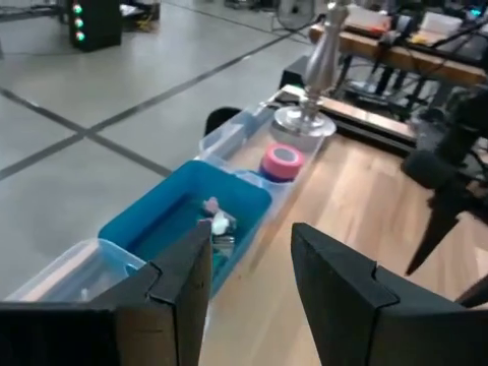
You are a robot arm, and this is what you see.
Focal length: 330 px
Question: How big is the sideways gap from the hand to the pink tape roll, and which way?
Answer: right 0.084 m

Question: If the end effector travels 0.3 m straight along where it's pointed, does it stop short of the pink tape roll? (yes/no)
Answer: yes

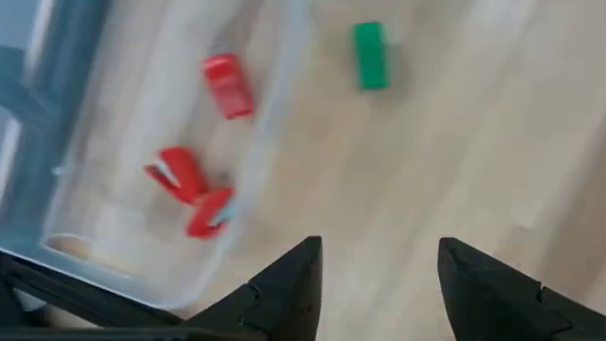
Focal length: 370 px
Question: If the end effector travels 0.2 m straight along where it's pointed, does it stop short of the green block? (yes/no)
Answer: no

